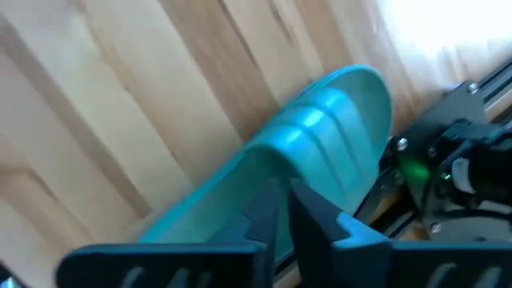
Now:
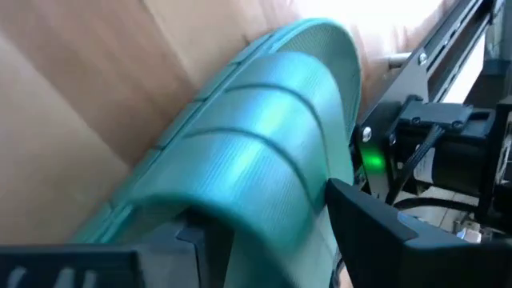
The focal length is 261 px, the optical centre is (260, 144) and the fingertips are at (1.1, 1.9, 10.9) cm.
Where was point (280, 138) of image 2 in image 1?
[315, 131]
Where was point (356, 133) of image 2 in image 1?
[393, 143]
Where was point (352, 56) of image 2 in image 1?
[382, 91]
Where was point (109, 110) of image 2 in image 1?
[237, 113]
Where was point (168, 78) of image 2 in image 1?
[265, 99]
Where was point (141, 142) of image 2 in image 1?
[249, 130]
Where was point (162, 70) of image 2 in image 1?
[262, 95]
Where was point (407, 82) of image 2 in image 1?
[453, 107]
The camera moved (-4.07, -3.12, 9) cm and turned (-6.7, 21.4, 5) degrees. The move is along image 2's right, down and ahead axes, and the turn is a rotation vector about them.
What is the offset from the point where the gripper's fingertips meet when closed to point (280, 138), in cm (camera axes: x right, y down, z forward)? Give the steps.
Match in image 1: (315, 131)
Lens distortion: small
Without the rotation = (315, 131) rotated by (6.7, -21.4, -5) degrees = (214, 99)
Disparity in x = 214 - 280 = -66 px
Pixels from centre = 214 - 260 = -46 px
Depth = (focal length * move right - pixels from centre * move ahead) / disparity = (261 * (-4.07) - (-46) * 9) / (-66) = (-1062.27 - (-414)) / (-66) = -648.27 / (-66) = 9.8 cm
Right of the camera = (x - centre x) * depth / focal length = (280 - 260) * 9.8 / 261 = 0.8 cm
Down from the camera = (y - centre y) * depth / focal length = (138 - 144) * 9.8 / 261 = -0.2 cm
From the fingertips = (right, down, depth) - fingertips = (0.8, -0.2, 9.8) - (1.1, 1.9, 10.9) = (-0.3, -2.1, -1.1) cm
Would closing now pinch that exact spot? no
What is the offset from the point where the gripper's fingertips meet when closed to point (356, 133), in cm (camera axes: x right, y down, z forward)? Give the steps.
Match in image 1: (393, 143)
Lens distortion: small
Without the rotation = (393, 143) rotated by (6.7, -21.4, -5) degrees = (284, 107)
Disparity in x = 284 - 356 = -72 px
Pixels from centre = 284 - 260 = 24 px
Depth = (focal length * move right - pixels from centre * move ahead) / disparity = (261 * (-4.07) - 24 * 9) / (-72) = (-1062.27 - 216) / (-72) = -1278.27 / (-72) = 17.8 cm
Right of the camera = (x - centre x) * depth / focal length = (356 - 260) * 17.8 / 261 = 6.5 cm
Down from the camera = (y - centre y) * depth / focal length = (133 - 144) * 17.8 / 261 = -0.8 cm
From the fingertips = (right, down, depth) - fingertips = (6.5, -0.8, 17.8) - (1.1, 1.9, 10.9) = (5.4, -2.7, 6.9) cm
Would closing now pinch that exact spot? no
